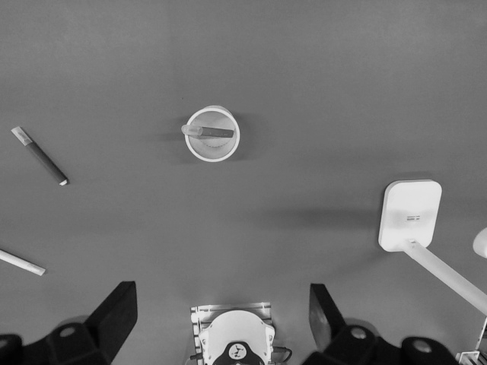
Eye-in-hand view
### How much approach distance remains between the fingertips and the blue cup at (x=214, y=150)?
0.407 meters.

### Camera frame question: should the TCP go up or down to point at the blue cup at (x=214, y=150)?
Up.

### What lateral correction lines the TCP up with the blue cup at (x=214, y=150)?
Left: 0.044 meters.

